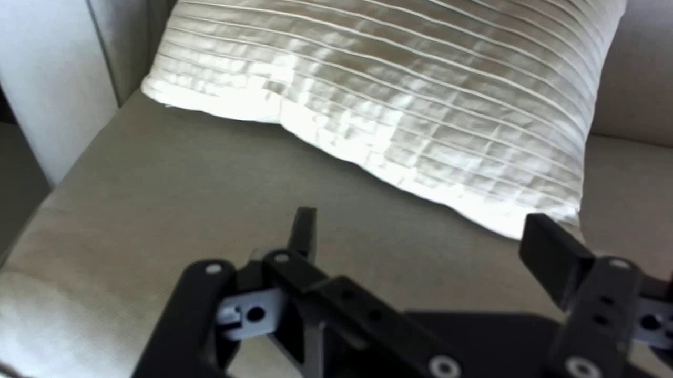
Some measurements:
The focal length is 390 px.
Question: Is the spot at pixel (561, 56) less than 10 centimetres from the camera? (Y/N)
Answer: N

